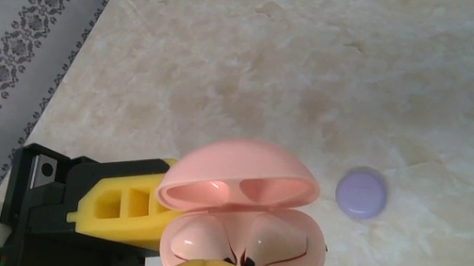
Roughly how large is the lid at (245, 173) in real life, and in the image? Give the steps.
Real size ≈ 4.1 cm
Edges: (164, 177), (309, 171)
Size in pixels = sqrt((309 - 164)^2 + (177 - 171)^2) = 145 px
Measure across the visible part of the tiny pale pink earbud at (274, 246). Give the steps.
Real size ≈ 1.7 cm
Edges: (249, 239), (305, 255)
Size in pixels = sqrt((305 - 249)^2 + (255 - 239)^2) = 58 px
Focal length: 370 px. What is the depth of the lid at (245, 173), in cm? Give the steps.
Distance = focal length * real size / size in pixels = 370 * 4.1 / 145 = 10.5 cm
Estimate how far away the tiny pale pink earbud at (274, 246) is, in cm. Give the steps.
Distance = focal length * real size / size in pixels = 370 * 1.7 / 58 = 10.8 cm
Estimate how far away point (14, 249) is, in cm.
13.2
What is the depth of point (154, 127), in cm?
56.1
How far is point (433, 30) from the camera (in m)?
0.445
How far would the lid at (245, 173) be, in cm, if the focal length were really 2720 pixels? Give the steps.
Distance = focal length * real size / size in pixels = 2720 * 4.1 / 145 = 76.9 cm
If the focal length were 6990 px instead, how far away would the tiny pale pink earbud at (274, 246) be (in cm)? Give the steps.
Distance = focal length * real size / size in pixels = 6990 * 1.7 / 58 = 204.9 cm
